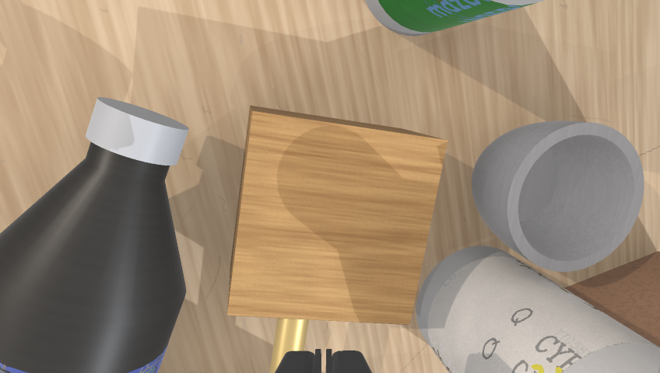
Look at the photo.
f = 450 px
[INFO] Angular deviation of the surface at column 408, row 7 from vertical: 0 degrees
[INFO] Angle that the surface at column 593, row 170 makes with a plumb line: 7 degrees
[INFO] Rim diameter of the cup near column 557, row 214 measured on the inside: 5 cm
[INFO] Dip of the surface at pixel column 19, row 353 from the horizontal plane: 10 degrees
